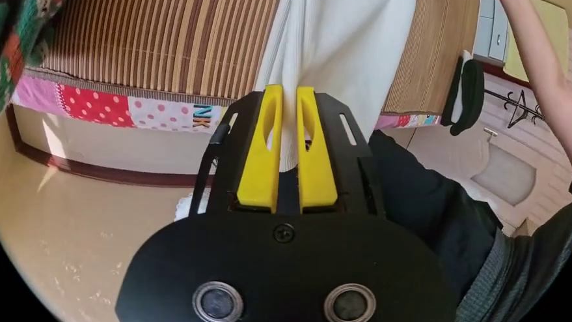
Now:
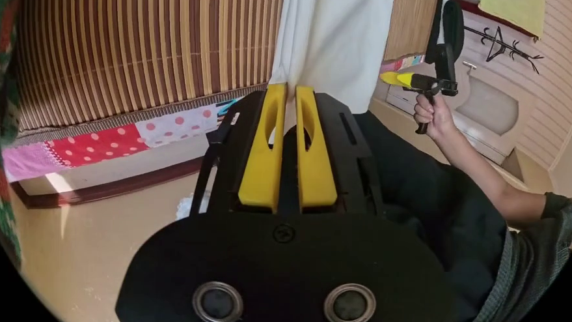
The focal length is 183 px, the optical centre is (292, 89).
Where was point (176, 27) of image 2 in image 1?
[176, 33]
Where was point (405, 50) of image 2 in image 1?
[414, 105]
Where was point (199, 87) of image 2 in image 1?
[183, 85]
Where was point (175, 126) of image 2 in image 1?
[157, 111]
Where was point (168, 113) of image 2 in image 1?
[154, 98]
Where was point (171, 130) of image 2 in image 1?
[153, 114]
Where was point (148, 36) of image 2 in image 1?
[155, 35]
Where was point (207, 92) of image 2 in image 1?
[188, 92]
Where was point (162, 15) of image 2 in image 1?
[168, 22]
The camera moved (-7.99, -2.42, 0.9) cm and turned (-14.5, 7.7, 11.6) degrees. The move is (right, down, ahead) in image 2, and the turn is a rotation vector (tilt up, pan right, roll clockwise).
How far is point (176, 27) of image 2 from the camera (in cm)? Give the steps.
In image 1: (176, 33)
Lens distortion: too large to triangulate
Depth by eye ~ 15.7 cm
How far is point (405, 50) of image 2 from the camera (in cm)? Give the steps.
In image 1: (414, 105)
Lens distortion: too large to triangulate
Depth by eye ~ 63.2 cm
